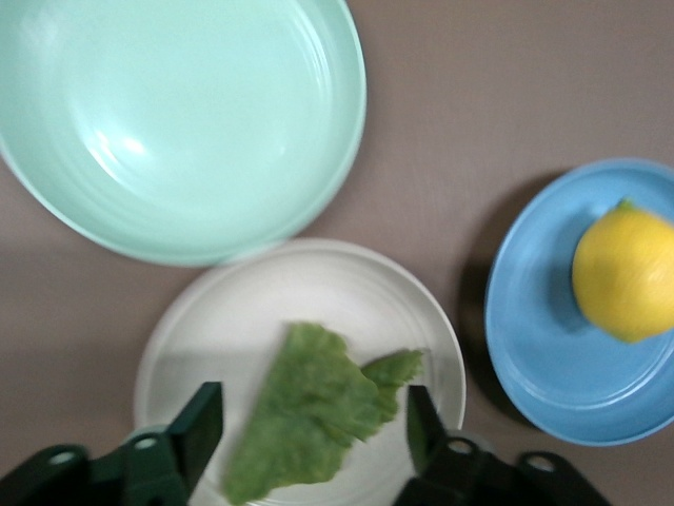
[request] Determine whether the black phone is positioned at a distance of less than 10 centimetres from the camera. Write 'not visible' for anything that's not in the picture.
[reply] not visible
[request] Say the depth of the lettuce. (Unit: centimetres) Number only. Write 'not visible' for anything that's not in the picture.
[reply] 25.1
